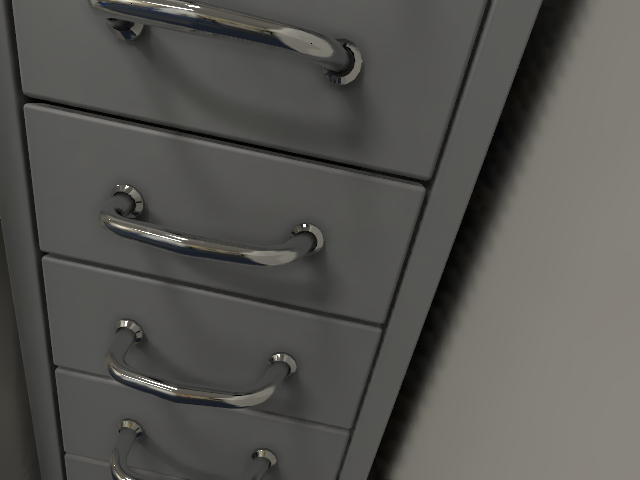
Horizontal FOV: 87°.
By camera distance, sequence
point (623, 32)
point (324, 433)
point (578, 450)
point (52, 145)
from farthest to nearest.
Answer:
point (324, 433) → point (52, 145) → point (623, 32) → point (578, 450)

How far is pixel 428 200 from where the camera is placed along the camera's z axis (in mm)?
191

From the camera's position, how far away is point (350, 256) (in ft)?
0.673

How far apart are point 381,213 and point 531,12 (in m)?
0.115

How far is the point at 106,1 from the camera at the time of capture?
13.1 cm

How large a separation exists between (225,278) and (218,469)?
180 mm

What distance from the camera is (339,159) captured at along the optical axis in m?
0.186

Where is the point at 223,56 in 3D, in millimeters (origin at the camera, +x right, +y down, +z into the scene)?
(-49, -93, 172)

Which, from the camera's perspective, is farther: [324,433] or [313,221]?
[324,433]

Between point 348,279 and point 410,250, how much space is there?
42mm

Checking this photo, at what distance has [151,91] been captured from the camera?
18.1 cm

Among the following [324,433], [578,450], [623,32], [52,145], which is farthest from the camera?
[324,433]

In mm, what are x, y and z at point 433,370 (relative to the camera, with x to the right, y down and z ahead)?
(88, 101, 263)

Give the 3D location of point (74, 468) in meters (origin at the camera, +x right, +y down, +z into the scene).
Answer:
(-0.215, 0.200, 0.297)

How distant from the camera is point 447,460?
21.3cm

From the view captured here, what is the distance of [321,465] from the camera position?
0.271m

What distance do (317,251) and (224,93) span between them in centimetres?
10.0

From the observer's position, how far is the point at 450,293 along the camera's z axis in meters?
0.262

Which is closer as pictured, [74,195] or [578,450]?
[578,450]

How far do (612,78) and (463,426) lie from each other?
193 millimetres

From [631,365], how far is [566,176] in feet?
0.287

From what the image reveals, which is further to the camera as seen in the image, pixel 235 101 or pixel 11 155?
pixel 11 155

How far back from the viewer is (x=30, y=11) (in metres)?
0.172
